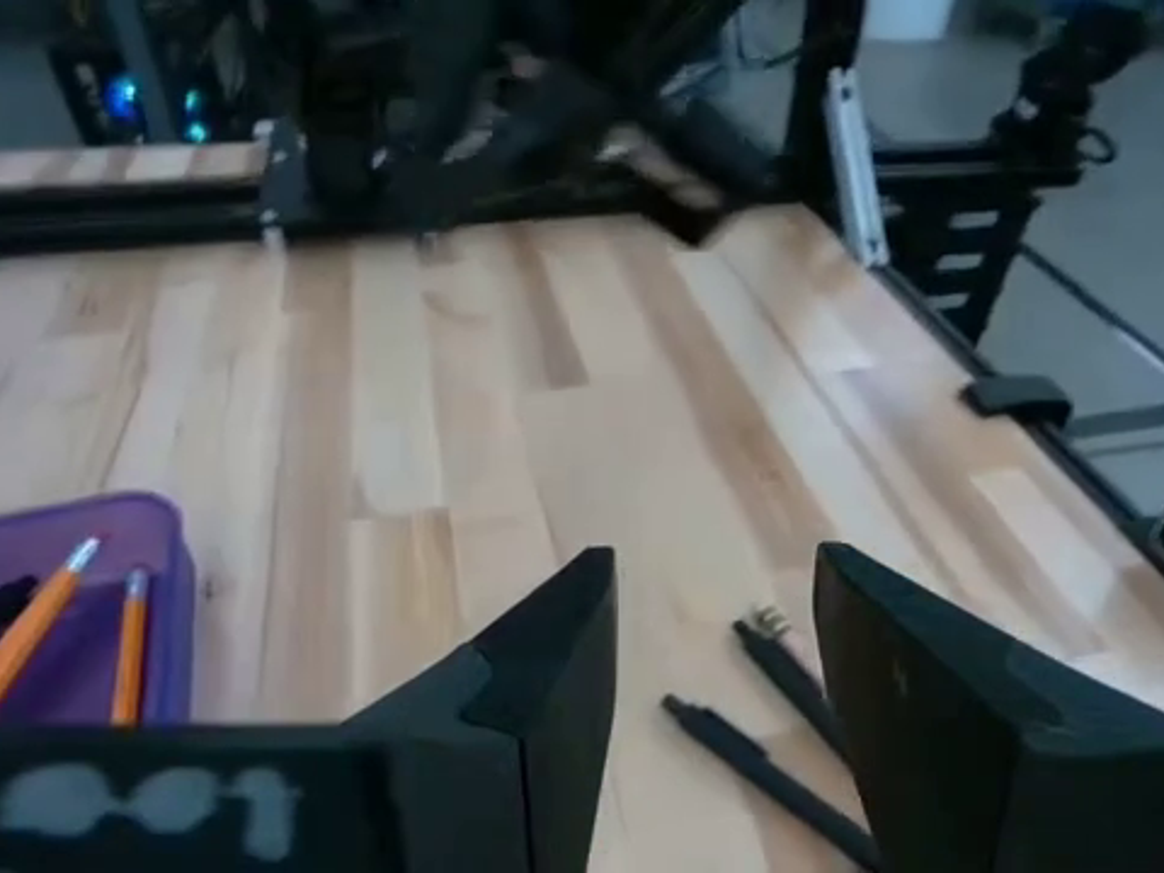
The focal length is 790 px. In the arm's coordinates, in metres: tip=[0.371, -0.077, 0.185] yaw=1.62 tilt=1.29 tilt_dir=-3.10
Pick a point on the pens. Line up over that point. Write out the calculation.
Pens: pixel (748, 755)
Where the gripper would land: below the image
Error right in the image ≈ 0.031 m
Error up in the image ≈ 0.086 m
Image right, in the arm's axes = (cos(yaw), sin(yaw)) = (cos(1.62), sin(1.62)) = (-0.049, 0.999)
Image up, in the arm's axes = (-sin(yaw), cos(yaw)) = (-0.999, -0.049)
Move = error right × image right + error up × image up = 0.031 × (-0.049, 0.999) + 0.086 × (-0.999, -0.049) = (-0.087, 0.027) m
Target = tip + move = (0.371, -0.077) + (-0.087, 0.027) = (0.284, -0.050) m
Length of the move = √((-0.087)² + 0.027²) = 0.091 m
Lined up already (within 0.02 m)? 0.091 ≥ 0.02, so no
